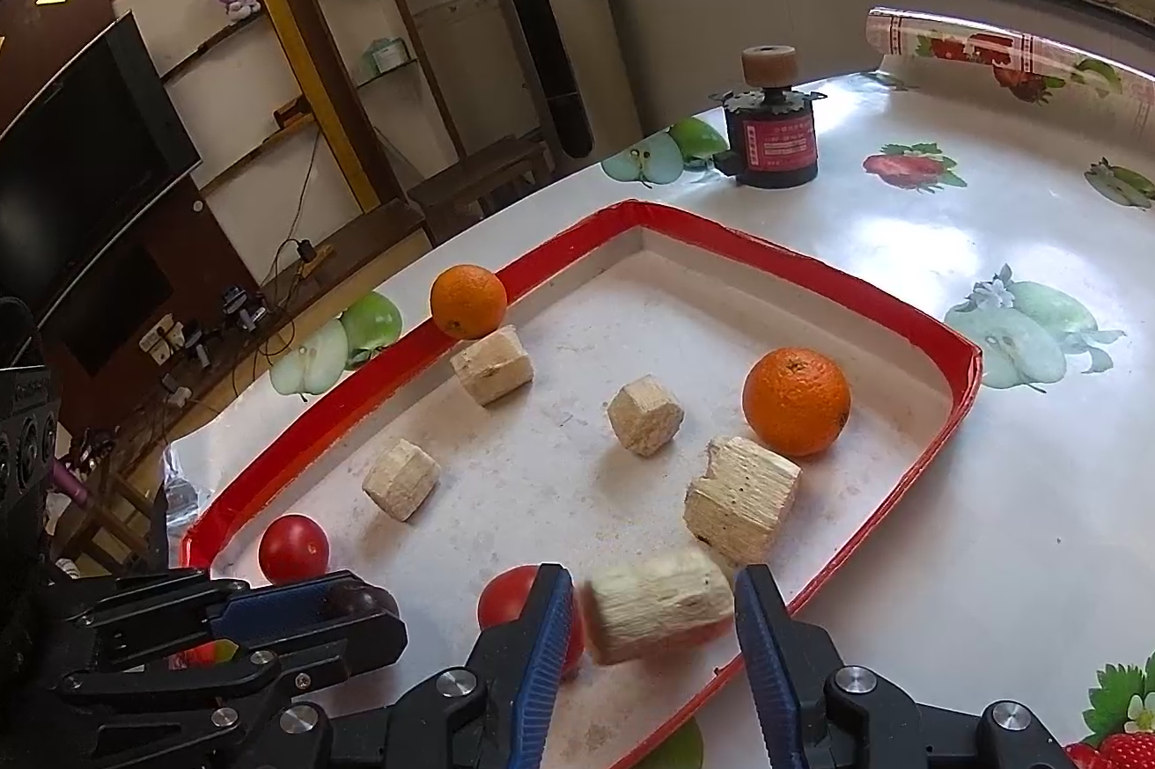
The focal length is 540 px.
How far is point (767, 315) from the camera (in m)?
0.233
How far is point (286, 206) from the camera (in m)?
1.522
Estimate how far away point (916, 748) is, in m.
0.061
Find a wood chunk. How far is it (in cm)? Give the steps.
Position in the image: (739, 503)
Edge pixels: (696, 479), (781, 521)
Size in the image = √((781 − 696)² + (521 − 479)²) = 95 px
Physical size ≈ 2.7 cm
Depth = focal length × physical size ÷ size in the image = 540 × 2.7 ÷ 95 = 15.3 cm
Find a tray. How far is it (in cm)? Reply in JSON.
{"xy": [642, 289], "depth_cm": 26.6}
